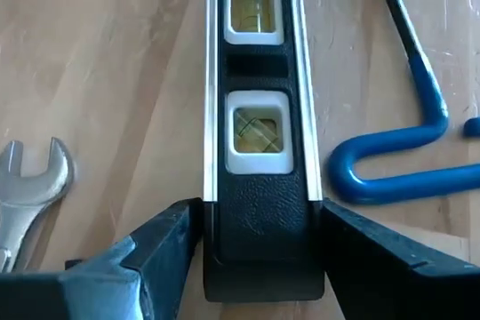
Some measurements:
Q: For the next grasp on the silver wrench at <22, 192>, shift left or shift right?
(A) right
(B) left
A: B
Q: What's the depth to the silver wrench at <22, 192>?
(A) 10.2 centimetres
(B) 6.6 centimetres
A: A
